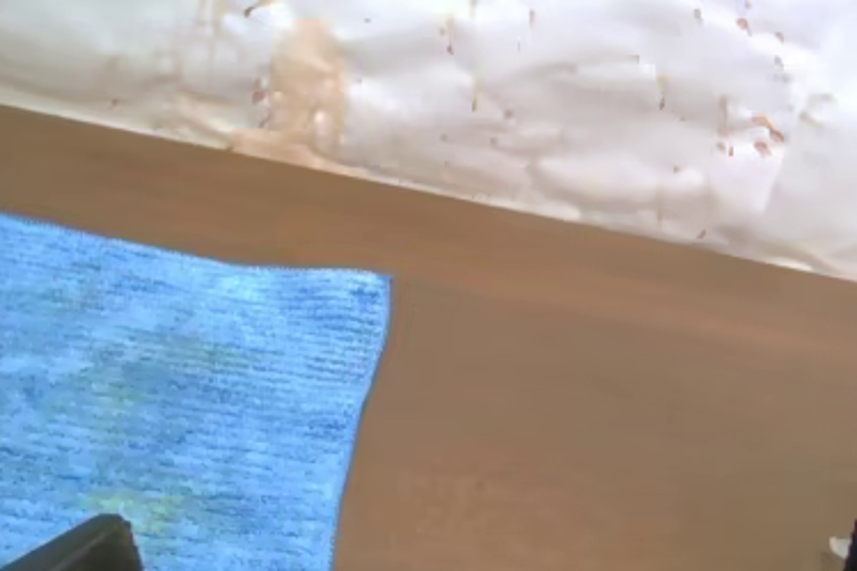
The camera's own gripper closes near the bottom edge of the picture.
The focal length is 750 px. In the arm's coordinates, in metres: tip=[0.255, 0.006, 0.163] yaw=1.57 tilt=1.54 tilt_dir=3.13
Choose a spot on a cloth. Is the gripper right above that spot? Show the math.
Cloth: pixel (28, 374)
Where the gripper would land: below the image
Offset right in the image ≈ -0.184 m
Offset up in the image ≈ 0.197 m
Image right, in the arm's axes = (cos(yaw), sin(yaw)) = (cos(1.57), sin(1.57)) = (0.001, 1.000)
Image up, in the arm's axes = (-sin(yaw), cos(yaw)) = (-1.000, 0.001)
Move = offset right * image right + offset up * image up = -0.184 * (0.001, 1.000) + 0.197 * (-1.000, 0.001) = (-0.197, -0.184) m
Target = tip + move = (0.255, 0.006) + (-0.197, -0.184) = (0.058, -0.178) m
Distance to move = sqrt((-0.197)^2 + (-0.184)^2) = 0.270 m
Lined up (within 0.02 m)? 0.270 >= 0.02, so no
